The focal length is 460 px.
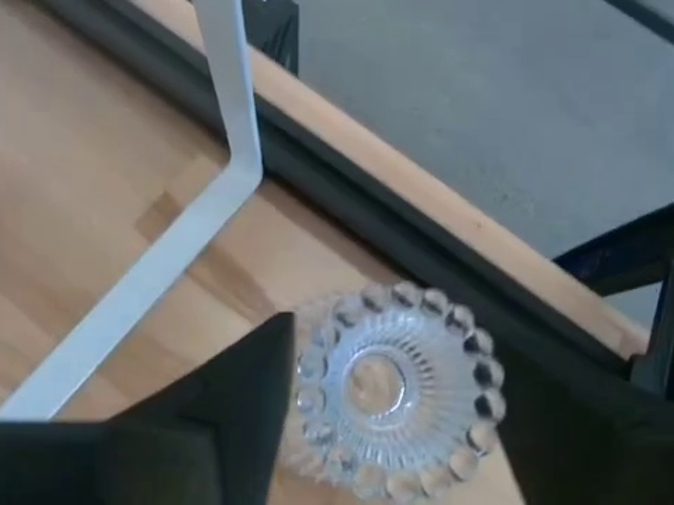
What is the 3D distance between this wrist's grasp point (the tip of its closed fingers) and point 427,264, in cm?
6.3

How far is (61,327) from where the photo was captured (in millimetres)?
164

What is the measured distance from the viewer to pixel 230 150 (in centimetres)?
18.0

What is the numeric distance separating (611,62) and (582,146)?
0.314 metres

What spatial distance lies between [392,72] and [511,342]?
1.225 meters

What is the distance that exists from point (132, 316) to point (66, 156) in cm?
7.1

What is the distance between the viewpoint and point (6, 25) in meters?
0.197

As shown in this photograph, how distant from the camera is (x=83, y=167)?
182 millimetres

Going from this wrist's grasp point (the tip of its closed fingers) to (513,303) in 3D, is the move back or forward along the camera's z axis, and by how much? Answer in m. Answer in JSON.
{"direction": "forward", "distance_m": 0.055}

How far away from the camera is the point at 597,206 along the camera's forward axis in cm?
115.2

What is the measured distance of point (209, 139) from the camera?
0.190 metres

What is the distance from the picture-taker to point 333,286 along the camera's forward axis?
0.177 metres

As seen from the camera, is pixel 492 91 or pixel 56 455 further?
pixel 492 91

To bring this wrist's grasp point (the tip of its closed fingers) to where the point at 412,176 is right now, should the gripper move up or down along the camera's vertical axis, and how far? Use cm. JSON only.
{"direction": "up", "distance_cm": 5.1}

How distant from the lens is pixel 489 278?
165 millimetres

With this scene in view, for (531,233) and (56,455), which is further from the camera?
(531,233)

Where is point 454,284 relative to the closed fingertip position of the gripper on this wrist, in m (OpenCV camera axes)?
(0.030, -0.008, 0.057)

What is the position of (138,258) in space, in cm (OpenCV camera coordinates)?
(-7.5, 0.2, 17.3)

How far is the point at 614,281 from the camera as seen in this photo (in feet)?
0.670

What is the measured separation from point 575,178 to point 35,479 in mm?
1318

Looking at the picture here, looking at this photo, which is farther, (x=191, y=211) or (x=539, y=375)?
(x=191, y=211)

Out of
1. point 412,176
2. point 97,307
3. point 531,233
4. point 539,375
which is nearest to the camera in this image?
point 539,375

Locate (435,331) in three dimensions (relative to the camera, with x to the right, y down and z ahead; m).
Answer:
(0.022, 0.018, 0.100)

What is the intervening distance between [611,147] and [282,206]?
130.3cm

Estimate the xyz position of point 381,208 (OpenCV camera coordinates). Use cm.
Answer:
(1.7, -1.6, 17.0)

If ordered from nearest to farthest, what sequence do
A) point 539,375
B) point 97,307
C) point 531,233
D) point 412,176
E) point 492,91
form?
point 539,375 < point 97,307 < point 412,176 < point 531,233 < point 492,91

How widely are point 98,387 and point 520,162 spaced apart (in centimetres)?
118.3
